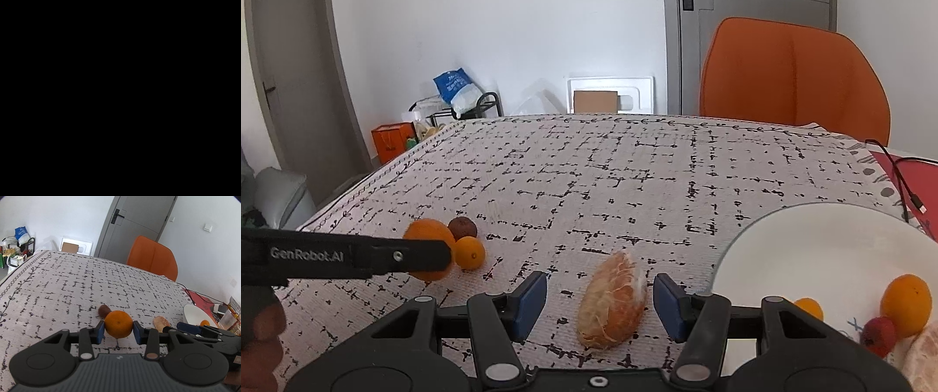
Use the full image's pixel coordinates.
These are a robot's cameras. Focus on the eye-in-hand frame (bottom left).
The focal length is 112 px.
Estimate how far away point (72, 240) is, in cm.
134.9
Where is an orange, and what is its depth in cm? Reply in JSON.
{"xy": [118, 324], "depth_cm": 13.8}
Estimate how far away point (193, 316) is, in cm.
31.1
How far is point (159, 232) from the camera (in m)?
1.487
